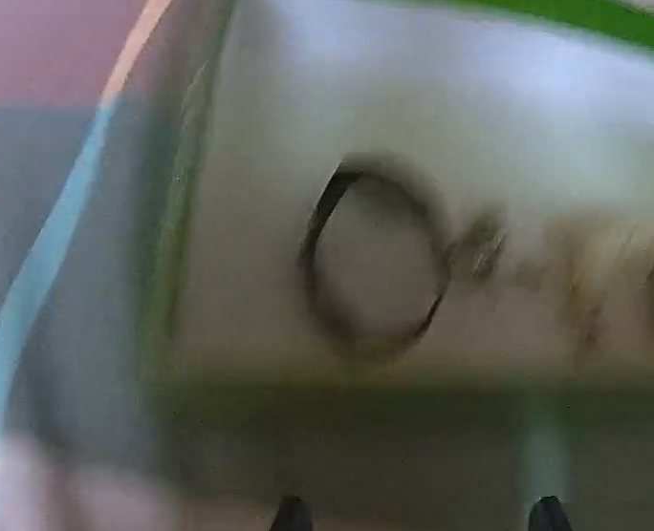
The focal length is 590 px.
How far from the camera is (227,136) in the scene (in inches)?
10.06

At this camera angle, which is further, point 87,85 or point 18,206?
point 87,85

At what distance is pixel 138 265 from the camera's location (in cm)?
21.9

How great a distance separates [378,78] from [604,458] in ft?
0.68

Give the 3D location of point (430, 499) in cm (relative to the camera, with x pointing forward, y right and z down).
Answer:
(18.6, 3.4, 7.9)

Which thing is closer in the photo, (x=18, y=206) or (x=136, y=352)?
(x=136, y=352)

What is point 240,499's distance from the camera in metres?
0.18

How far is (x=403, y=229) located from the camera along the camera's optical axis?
0.24m

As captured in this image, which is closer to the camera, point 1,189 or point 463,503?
point 463,503

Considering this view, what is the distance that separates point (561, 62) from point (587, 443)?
0.20m

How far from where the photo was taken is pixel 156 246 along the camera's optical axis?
22.4 cm

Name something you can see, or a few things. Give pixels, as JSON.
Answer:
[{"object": "dark ring-shaped band", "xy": [374, 268]}]

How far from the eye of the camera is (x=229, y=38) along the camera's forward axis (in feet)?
0.84

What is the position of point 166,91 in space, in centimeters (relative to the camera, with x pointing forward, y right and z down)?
(26.3, -7.6, -8.3)

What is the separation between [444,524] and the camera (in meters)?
0.18

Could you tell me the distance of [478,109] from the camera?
11.26 inches

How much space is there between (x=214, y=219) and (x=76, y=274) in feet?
0.19

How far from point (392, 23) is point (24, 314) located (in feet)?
0.70
